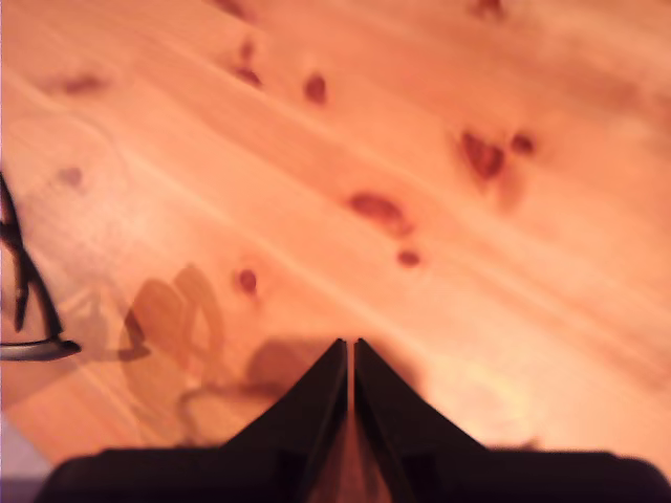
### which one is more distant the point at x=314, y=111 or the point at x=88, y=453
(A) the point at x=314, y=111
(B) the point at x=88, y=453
(A)

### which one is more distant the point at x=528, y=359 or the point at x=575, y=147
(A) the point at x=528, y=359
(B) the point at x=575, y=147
(B)

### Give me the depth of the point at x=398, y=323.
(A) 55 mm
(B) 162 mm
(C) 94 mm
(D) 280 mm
(D)

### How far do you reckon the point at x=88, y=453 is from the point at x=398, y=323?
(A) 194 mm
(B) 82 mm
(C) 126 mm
(A)

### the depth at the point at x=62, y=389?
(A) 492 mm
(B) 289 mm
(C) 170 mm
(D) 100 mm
(B)

